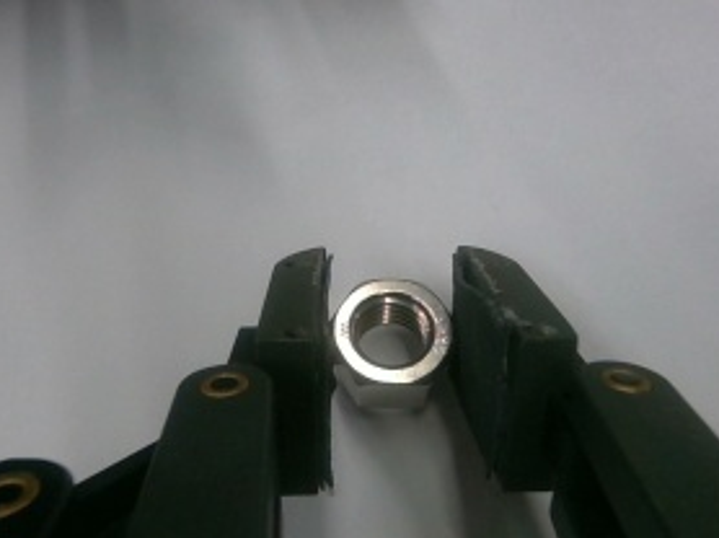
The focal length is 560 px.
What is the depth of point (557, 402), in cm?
7.4
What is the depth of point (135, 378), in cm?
12.3
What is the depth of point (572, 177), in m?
0.125
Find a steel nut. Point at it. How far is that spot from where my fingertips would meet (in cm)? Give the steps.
Where the fingertips would meet: at (395, 342), depth ≈ 11.2 cm
Steel nut: at (386, 303), depth ≈ 9.5 cm
Ahead = object depth − fingertip depth = 9.5 − 11.2 = -1.7 cm
Right of the fingertips ≈ -0.3 cm
Down from the fingertips ≈ -0.8 cm
Distance = √(ahead² + right² + down²) = √((-1.7)² + (-0.3)² + (-0.8)²) = 1.9 cm
